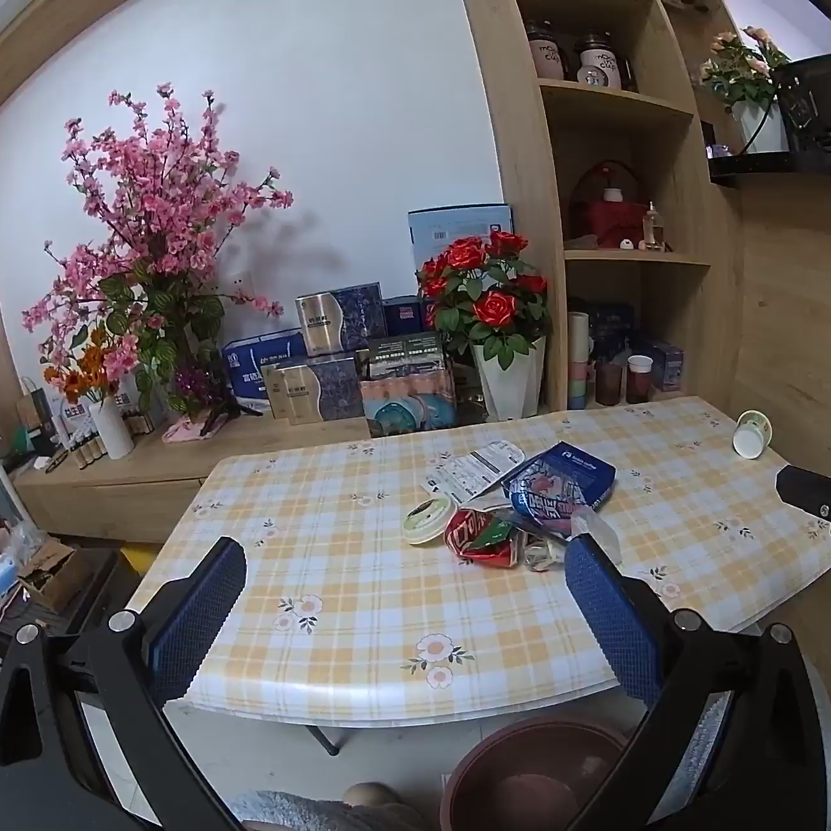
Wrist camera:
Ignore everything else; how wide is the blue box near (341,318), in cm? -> It's about 20.9 centimetres across.
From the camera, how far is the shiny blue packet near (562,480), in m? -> I'd say 0.489 metres.
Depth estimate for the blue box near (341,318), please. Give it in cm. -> It's about 95.4 centimetres away.
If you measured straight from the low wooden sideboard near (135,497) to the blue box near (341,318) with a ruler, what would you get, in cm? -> I get 78.0 centimetres.
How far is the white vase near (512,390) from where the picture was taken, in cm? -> 83.8 centimetres, roughly.
